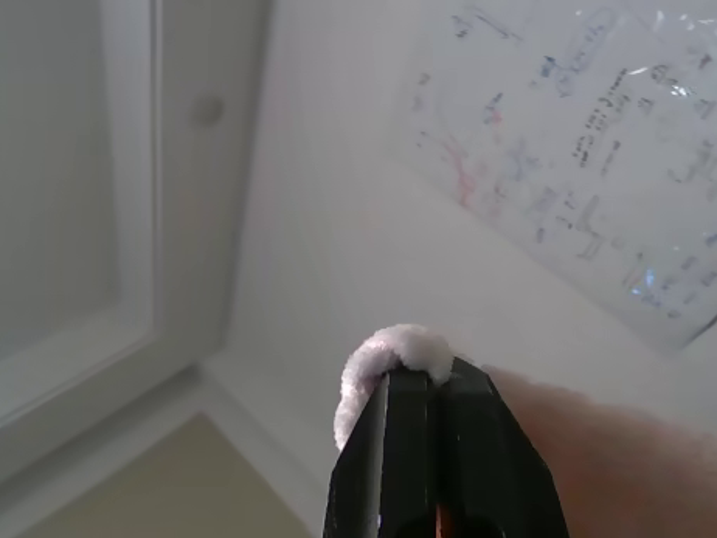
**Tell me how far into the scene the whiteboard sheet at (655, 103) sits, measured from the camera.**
About 1107 millimeters.

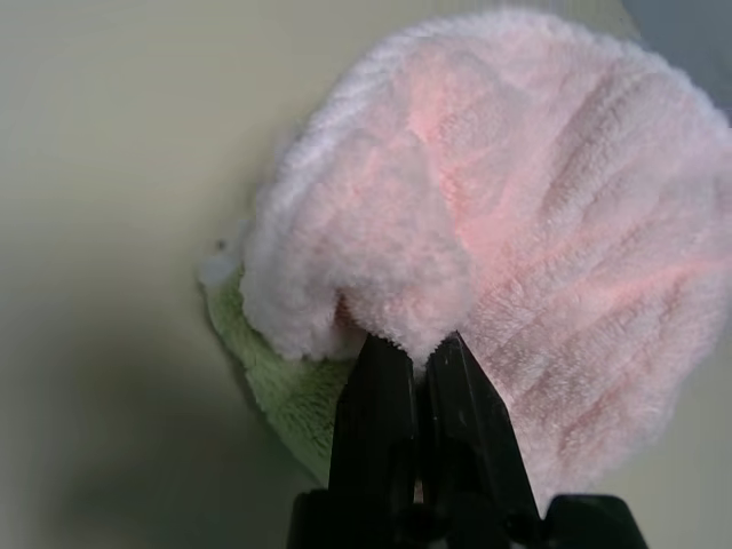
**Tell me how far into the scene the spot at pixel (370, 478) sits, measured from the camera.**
About 66 millimeters.

